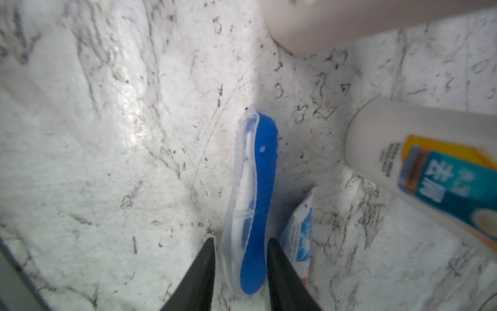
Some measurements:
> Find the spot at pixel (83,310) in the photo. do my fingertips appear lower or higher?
Higher.
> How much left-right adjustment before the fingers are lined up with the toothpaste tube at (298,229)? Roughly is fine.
Right 0.03m.
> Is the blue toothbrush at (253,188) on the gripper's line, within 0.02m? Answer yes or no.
No.
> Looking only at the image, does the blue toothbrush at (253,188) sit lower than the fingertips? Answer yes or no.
No.
